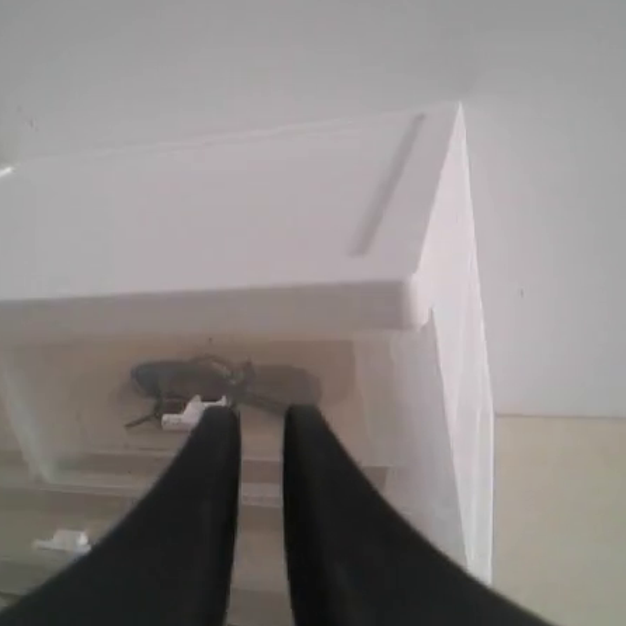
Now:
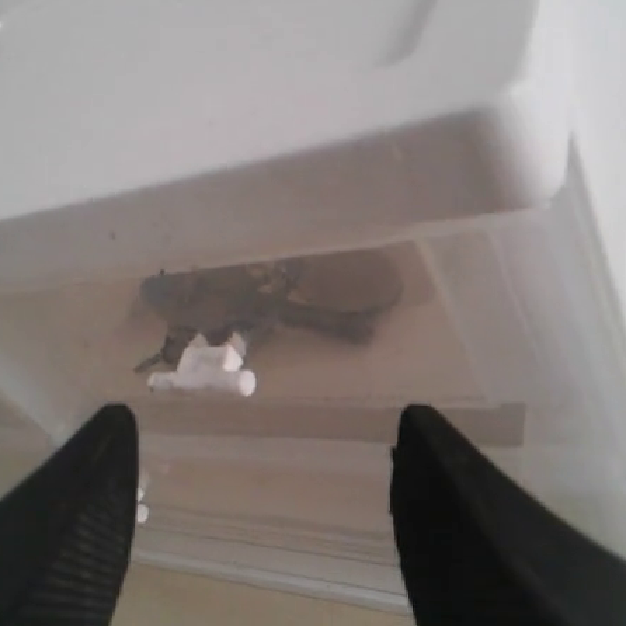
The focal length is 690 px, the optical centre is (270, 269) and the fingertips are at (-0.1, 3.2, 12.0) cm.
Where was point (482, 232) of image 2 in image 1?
[387, 340]
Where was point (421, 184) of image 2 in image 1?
[367, 308]
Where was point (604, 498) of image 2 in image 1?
[425, 516]
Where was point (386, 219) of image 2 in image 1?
[347, 322]
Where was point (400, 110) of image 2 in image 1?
[362, 275]
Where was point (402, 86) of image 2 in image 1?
[361, 267]
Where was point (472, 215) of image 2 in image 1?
[386, 329]
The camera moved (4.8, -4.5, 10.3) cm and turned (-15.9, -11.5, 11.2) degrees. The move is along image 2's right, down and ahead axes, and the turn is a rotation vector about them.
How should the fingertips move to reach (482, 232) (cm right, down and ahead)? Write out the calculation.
Match in image 1: (387, 340)
Lens distortion: small
Corrected for the turn = (387, 340) rotated by (15.9, 11.5, -11.2) degrees = (533, 106)
Disparity in y = 106 − 232 = -126 px
Pixels from centre = 106 − 269 = -163 px
Depth = (focal length × move down − pixels from centre × move ahead) ÷ disparity = (690 × (-4.5) − (-163) × 10.3) ÷ (-126) = (-3105 − (-1678.9)) ÷ (-126) = -1426.1 ÷ (-126) = 11.3 cm
Right of the camera = (x − centre x) × depth ÷ focal length = (482 − 270) × 11.3 ÷ 690 = 3.5 cm
Down from the camera = (y − centre y) × depth ÷ focal length = (232 − 269) × 11.3 ÷ 690 = -0.6 cm
Offset = (right, down, depth) − fingertips = (3.5, -0.6, 11.3) − (-0.1, 3.2, 12.0) = (3.6, -3.8, -0.7) cm
Between the fingers? no
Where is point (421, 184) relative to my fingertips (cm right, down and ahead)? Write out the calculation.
Match in image 1: (367, 308)
Lens distortion: small
Corrected for the turn = (367, 308) rotated by (15.9, 11.5, -11.2) degrees = (506, 76)
Disparity in y = 76 − 184 = -108 px
Pixels from centre = 76 − 269 = -193 px
Depth = (focal length × move down − pixels from centre × move ahead) ÷ disparity = (690 × (-4.5) − (-193) × 10.3) ÷ (-108) = (-3105 − (-1987.9)) ÷ (-108) = -1117.1 ÷ (-108) = 10.3 cm
Right of the camera = (x − centre x) × depth ÷ focal length = (421 − 270) × 10.3 ÷ 690 = 2.3 cm
Down from the camera = (y − centre y) × depth ÷ focal length = (184 − 269) × 10.3 ÷ 690 = -1.3 cm
Offset = (right, down, depth) − fingertips = (2.3, -1.3, 10.3) − (-0.1, 3.2, 12.0) = (2.4, -4.5, -1.7) cm
Between the fingers? no
